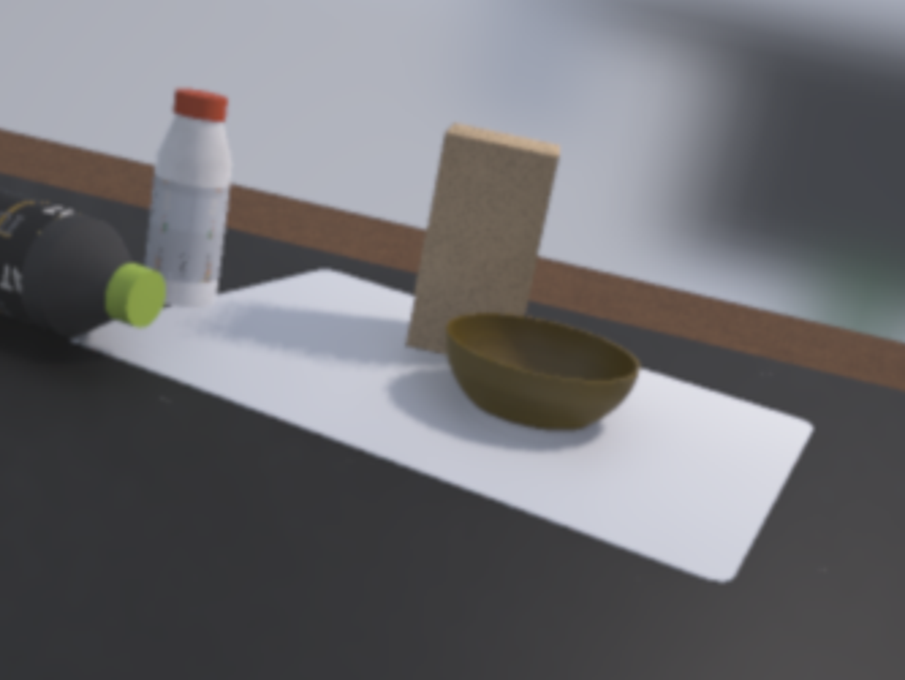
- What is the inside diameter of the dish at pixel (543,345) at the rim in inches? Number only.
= 4.1
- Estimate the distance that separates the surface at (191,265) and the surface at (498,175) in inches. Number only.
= 7.4
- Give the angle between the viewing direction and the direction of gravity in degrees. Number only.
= 73
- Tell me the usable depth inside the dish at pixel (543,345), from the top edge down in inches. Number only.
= 1.3
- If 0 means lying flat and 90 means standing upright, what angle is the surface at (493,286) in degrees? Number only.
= 90
